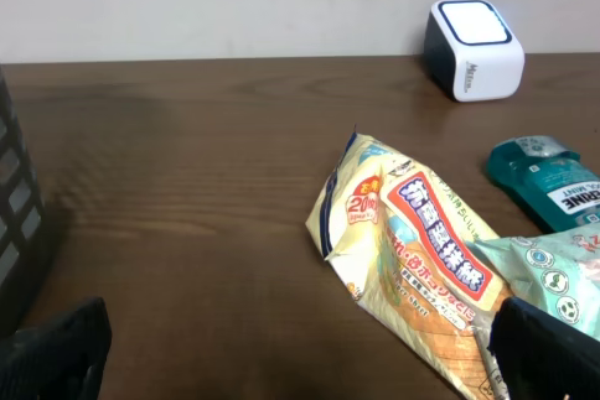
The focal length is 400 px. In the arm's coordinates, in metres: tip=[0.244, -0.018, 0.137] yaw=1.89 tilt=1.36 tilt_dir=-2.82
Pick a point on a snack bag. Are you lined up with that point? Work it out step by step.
Snack bag: pixel (425, 258)
Going straight down, the gripper lands: below the picture
Gap right in the picture ≈ 0.075 m
Gap up in the picture ≈ 0.099 m
Picture right, in the arm's axes = (cos(yaw), sin(yaw)) = (cos(1.89), sin(1.89)) = (-0.314, 0.949)
Picture up, in the arm's axes = (-sin(yaw), cos(yaw)) = (-0.949, -0.314)
Move = gap right × picture right + gap up × picture up = 0.075 × (-0.314, 0.949) + 0.099 × (-0.949, -0.314) = (-0.118, 0.040) m
New position = tip + move = (0.244, -0.018) + (-0.118, 0.040) = (0.126, 0.022) m
Length of the move = √((-0.118)² + 0.040²) = 0.125 m
Lined up (within 0.02 m)? 0.125 ≥ 0.02, so no
